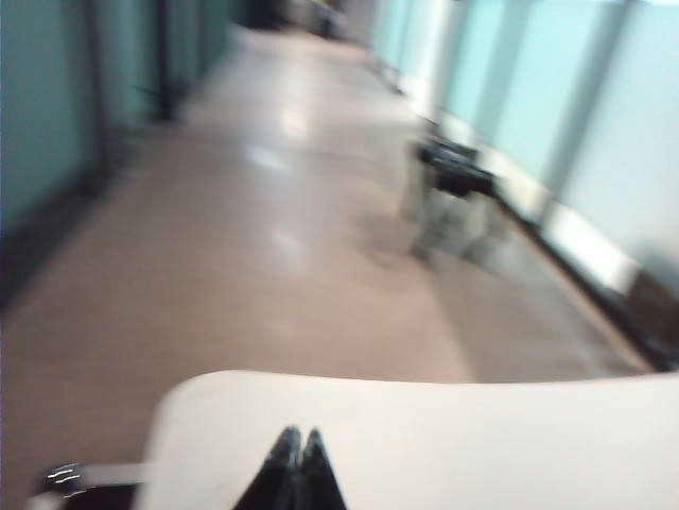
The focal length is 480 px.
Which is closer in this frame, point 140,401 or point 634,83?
point 140,401

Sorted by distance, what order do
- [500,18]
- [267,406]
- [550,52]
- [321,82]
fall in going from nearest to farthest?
[267,406] < [550,52] < [500,18] < [321,82]

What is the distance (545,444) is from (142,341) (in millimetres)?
1430

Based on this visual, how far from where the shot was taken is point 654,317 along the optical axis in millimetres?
1859

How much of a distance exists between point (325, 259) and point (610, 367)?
1205 mm

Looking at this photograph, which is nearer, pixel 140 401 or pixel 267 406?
pixel 267 406

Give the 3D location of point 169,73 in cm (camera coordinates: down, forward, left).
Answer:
(-138.3, 367.2, 135.9)

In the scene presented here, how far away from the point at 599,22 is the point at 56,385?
2607 mm

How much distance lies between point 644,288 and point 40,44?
2469 mm

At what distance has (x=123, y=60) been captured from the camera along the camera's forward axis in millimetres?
2758

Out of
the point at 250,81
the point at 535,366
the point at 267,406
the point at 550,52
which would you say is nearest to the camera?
the point at 267,406

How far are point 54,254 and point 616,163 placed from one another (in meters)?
2.374

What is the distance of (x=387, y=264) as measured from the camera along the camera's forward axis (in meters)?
2.219

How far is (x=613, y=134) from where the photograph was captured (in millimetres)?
2113

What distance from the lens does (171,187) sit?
8.885 ft

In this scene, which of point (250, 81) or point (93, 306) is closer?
point (93, 306)

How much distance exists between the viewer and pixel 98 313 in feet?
5.457

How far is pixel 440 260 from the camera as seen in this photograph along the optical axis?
2.311m

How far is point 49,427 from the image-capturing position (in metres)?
1.237

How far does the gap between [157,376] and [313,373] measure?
466 millimetres

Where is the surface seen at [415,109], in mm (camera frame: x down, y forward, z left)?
(-1571, 5181, -718)

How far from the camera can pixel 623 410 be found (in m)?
0.459

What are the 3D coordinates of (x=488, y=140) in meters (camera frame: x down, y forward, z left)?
(-0.803, 3.357, -0.974)
